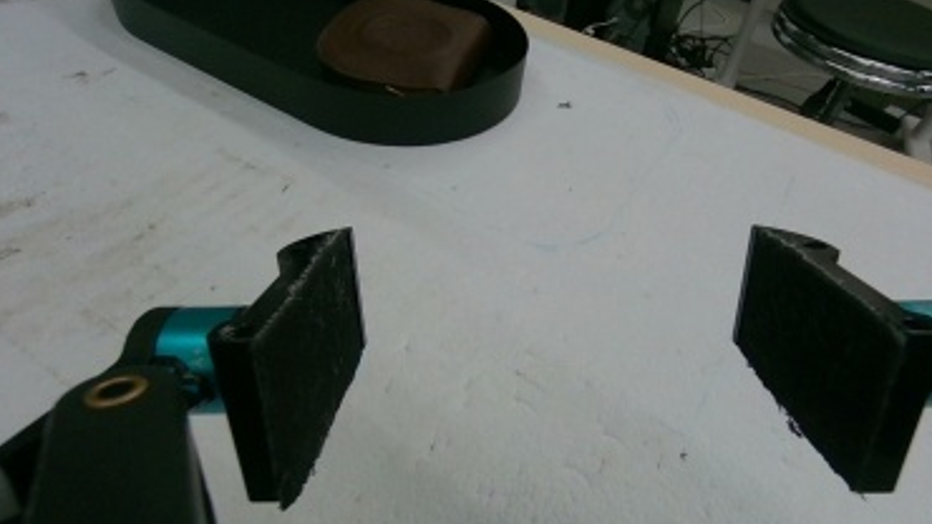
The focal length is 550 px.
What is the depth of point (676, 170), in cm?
30.8
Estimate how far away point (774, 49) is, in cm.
207.7
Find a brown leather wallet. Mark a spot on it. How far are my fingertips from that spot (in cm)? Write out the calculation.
Where the fingertips would meet: pixel (548, 323), depth: about 11.2 cm
Brown leather wallet: pixel (404, 44), depth: about 30.8 cm
Ahead = object depth - fingertip depth = 30.8 - 11.2 = 19.6 cm
Right of the fingertips: about -6.6 cm
Down from the fingertips: about -14.6 cm
Straight-line distance = sqrt(ahead^2 + right^2 + down^2) = sqrt(19.6^2 + (-6.6)^2 + (-14.6)^2) = 25.3 cm
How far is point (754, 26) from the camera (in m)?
1.574
